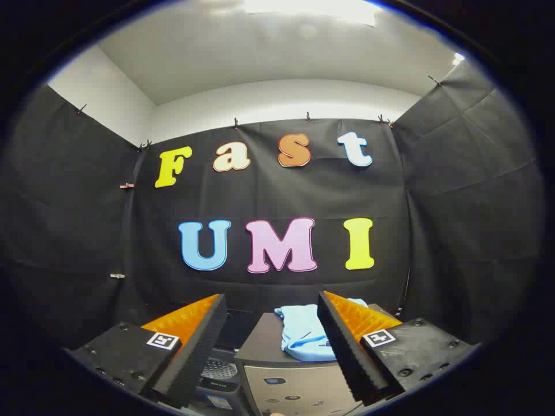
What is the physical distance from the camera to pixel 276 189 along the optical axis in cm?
101.8

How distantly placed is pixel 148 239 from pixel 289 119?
4.216 feet

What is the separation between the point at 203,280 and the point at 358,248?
83.5cm

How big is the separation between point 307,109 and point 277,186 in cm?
81.2

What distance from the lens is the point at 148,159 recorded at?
1190mm

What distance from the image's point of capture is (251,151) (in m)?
1.105

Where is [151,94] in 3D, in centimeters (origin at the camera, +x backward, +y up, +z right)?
(-134.6, 146.5, -136.6)

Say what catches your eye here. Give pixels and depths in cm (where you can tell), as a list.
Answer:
- silver control panel [296,390]
- light blue garment [303,334]: 34.4 cm
- lamp [310,9]

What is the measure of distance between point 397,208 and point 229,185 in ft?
3.200

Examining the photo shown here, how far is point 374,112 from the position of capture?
119.8 cm

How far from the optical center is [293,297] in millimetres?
839

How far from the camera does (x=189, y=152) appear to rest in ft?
3.816

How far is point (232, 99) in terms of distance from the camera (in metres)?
1.409

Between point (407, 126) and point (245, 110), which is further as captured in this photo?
point (245, 110)

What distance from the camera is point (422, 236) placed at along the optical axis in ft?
2.655

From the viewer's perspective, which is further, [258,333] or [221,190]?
[221,190]

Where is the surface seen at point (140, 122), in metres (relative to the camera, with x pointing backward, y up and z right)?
(-1.341, 1.020, -1.369)
